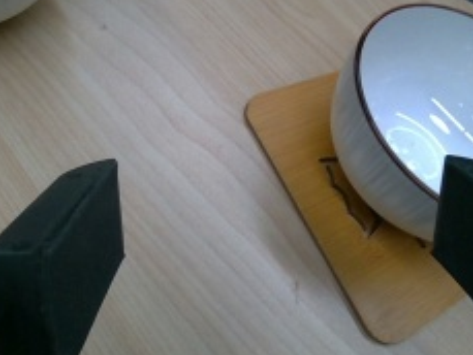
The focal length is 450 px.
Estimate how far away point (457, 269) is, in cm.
9.0
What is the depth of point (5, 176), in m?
0.191
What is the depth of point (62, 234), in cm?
6.8
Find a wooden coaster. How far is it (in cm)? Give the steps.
Pixel: (399, 287)
Edges: (284, 89), (421, 325)
Size in the image = √((421 − 284)² + (325 − 89)²) = 273 px
Real size ≈ 13.7 cm
Distance = focal length × real size / size in the image = 450 × 13.7 / 273 = 22.6 cm
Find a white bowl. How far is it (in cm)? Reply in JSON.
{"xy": [445, 91], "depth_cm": 24.3}
